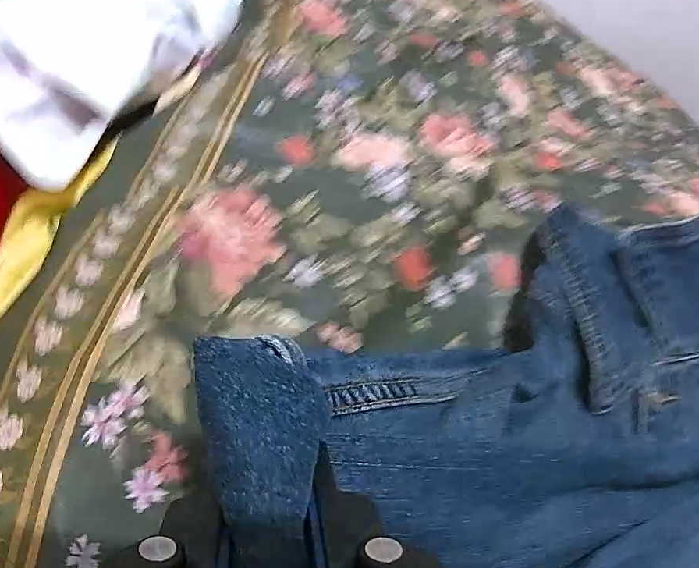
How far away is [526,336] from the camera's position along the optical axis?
21.6cm

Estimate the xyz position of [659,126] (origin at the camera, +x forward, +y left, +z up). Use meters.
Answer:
(0.464, -0.376, 0.194)

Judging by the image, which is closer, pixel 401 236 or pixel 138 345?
pixel 138 345

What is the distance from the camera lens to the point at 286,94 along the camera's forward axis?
0.303 m

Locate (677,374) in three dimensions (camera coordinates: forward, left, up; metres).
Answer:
(0.212, -0.180, -0.042)

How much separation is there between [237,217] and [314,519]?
152 mm

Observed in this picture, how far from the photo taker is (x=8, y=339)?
14.1cm

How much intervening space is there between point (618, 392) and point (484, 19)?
0.408m

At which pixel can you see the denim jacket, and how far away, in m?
(622, 451), 0.182 m

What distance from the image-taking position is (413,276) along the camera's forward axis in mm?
229

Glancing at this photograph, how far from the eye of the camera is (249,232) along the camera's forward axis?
207mm

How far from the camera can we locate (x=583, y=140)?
15.82 inches

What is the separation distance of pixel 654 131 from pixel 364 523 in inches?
22.17

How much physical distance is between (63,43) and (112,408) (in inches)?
11.49

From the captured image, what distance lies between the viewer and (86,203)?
0.210 meters

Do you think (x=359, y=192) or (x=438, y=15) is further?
(x=438, y=15)

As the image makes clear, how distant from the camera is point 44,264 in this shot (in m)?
0.174
